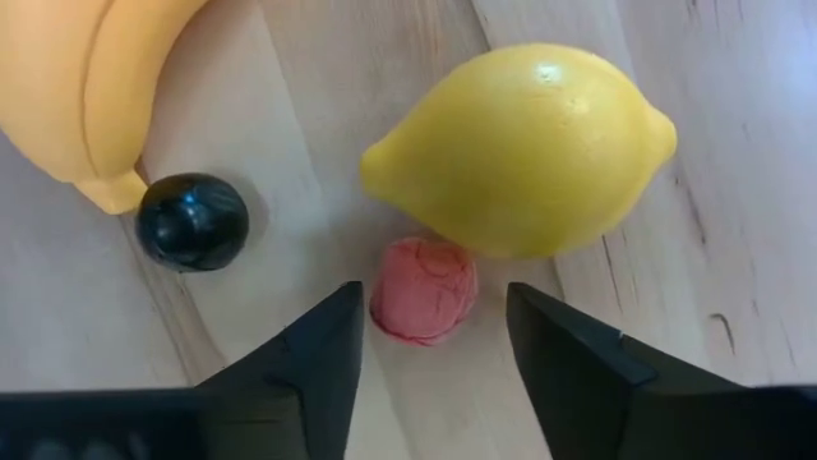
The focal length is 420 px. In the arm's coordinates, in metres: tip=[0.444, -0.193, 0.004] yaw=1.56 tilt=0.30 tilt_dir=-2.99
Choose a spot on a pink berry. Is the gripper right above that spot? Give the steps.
Pink berry: pixel (425, 288)
Going straight down, the gripper lands at: (447, 299)
Offset right in the picture ≈ -0.005 m
Offset up in the picture ≈ 0.007 m
Picture right, in the arm's axes = (cos(yaw), sin(yaw)) = (cos(1.56), sin(1.56)) = (0.011, 1.000)
Picture up, in the arm's axes = (-sin(yaw), cos(yaw)) = (-1.000, 0.011)
Move = offset right × picture right + offset up × picture up = -0.005 × (0.011, 1.000) + 0.007 × (-1.000, 0.011) = (-0.007, -0.005) m
Target = tip + move = (0.444, -0.193) + (-0.007, -0.005) = (0.437, -0.198) m
Distance to move = √((-0.007)² + (-0.005)²) = 0.009 m
Lined up (within 0.02 m)? 0.009 < 0.02, so yes
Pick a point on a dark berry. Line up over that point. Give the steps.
Dark berry: pixel (193, 220)
Going straight down, the gripper lands at: (447, 299)
Offset right in the picture ≈ -0.058 m
Offset up in the picture ≈ 0.021 m
Picture right, in the arm's axes = (cos(yaw), sin(yaw)) = (cos(1.56), sin(1.56)) = (0.011, 1.000)
Picture up, in the arm's axes = (-sin(yaw), cos(yaw)) = (-1.000, 0.011)
Move = offset right × picture right + offset up × picture up = -0.058 × (0.011, 1.000) + 0.021 × (-1.000, 0.011) = (-0.022, -0.058) m
Target = tip + move = (0.444, -0.193) + (-0.022, -0.058) = (0.422, -0.251) m
Distance to move = √((-0.022)² + (-0.058)²) = 0.062 m
Lined up before the move (within 0.02 m)? 0.062 ≥ 0.02, so no
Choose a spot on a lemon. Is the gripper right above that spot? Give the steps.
Lemon: pixel (524, 146)
Going straight down, the gripper lands at: (447, 299)
Offset right in the picture ≈ 0.012 m
Offset up in the picture ≈ 0.036 m
Picture right, in the arm's axes = (cos(yaw), sin(yaw)) = (cos(1.56), sin(1.56)) = (0.011, 1.000)
Picture up, in the arm's axes = (-sin(yaw), cos(yaw)) = (-1.000, 0.011)
Move = offset right × picture right + offset up × picture up = 0.012 × (0.011, 1.000) + 0.036 × (-1.000, 0.011) = (-0.036, 0.012) m
Target = tip + move = (0.444, -0.193) + (-0.036, 0.012) = (0.408, -0.181) m
Distance to move = √((-0.036)² + 0.012²) = 0.038 m
Lined up (within 0.02 m)? 0.038 ≥ 0.02, so no
